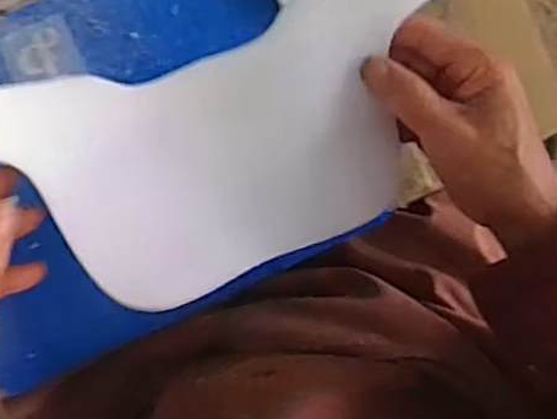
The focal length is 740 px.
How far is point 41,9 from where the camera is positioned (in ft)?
1.590

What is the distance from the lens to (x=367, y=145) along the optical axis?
1.370ft

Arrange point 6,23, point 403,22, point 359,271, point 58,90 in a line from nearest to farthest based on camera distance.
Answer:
point 58,90, point 403,22, point 6,23, point 359,271

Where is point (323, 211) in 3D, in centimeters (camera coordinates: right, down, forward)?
(2.5, 0.1, 41.1)

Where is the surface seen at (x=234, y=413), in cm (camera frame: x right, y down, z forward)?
(-2.8, 12.9, 47.3)

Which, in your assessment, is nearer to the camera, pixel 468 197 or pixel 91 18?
pixel 468 197

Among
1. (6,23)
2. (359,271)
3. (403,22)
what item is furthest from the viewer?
(359,271)

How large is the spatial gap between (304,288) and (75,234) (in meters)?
0.234

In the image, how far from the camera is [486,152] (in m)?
0.389

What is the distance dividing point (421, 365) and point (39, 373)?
0.255 m

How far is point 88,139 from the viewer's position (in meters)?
0.377

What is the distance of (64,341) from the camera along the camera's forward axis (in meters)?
0.500

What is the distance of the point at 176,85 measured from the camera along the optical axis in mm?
386

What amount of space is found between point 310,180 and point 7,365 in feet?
0.801

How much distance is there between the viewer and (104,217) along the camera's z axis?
0.383 meters

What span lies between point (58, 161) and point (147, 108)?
5.2 centimetres

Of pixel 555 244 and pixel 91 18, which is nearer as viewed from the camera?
pixel 555 244

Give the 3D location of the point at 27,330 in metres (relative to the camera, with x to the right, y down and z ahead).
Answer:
(-0.167, 0.080, 0.495)

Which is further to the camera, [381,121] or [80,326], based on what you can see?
[80,326]

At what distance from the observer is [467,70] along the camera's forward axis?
1.297 feet

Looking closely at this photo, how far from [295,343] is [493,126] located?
21.3 cm

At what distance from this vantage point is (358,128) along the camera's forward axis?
1.356 ft

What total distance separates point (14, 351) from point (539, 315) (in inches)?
13.05
